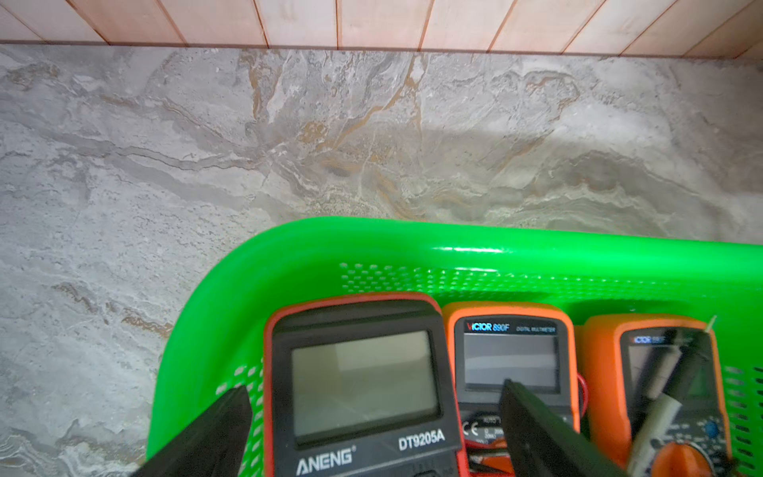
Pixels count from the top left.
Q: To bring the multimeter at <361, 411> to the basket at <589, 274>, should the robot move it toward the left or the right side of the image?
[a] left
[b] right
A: b
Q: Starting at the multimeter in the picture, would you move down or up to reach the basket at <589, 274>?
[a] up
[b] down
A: a
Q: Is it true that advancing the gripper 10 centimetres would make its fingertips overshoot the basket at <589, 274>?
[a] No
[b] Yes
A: b
